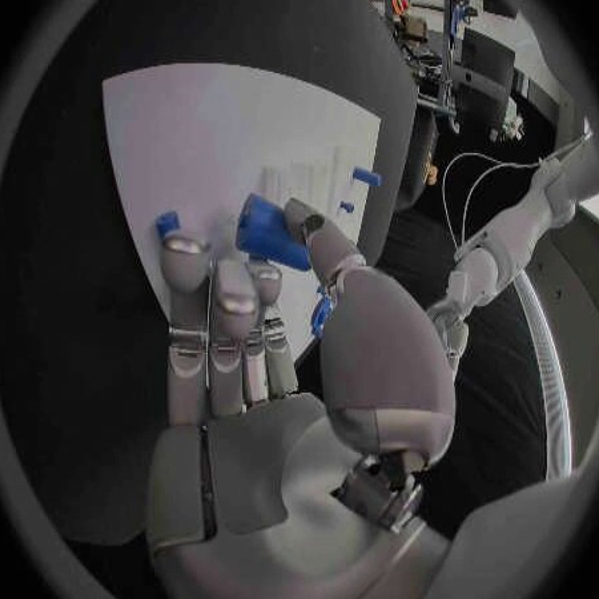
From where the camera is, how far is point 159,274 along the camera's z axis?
0.342 ft

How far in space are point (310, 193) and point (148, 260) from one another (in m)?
0.171

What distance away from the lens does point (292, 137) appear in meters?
0.141

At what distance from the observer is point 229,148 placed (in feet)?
0.347

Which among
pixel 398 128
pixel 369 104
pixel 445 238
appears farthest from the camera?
pixel 445 238

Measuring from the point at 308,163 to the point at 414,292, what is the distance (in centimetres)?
142.1

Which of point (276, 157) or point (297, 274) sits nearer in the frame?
point (276, 157)

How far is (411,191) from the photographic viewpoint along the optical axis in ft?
3.751

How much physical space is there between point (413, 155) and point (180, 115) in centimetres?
151.4

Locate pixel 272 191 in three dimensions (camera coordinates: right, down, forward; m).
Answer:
(-0.025, -0.080, 0.152)

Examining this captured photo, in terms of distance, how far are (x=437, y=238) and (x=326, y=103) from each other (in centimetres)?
256.6

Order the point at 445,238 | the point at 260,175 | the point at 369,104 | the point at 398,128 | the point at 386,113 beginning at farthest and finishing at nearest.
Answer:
the point at 445,238 > the point at 398,128 > the point at 386,113 > the point at 369,104 > the point at 260,175

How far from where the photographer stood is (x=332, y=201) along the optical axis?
0.758 feet

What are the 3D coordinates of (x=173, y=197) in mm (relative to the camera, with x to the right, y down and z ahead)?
(-82, -52, 92)

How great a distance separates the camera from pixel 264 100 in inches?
4.13

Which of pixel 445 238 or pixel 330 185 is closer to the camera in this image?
pixel 330 185

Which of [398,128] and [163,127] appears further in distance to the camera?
[398,128]

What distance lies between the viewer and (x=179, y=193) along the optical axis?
0.306 ft

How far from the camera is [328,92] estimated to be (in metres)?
0.144

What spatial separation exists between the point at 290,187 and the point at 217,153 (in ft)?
0.270

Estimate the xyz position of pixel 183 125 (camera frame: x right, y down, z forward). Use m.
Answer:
(-0.072, -0.085, 0.075)

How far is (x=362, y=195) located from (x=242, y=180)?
0.865 ft

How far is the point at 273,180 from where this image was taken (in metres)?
0.148
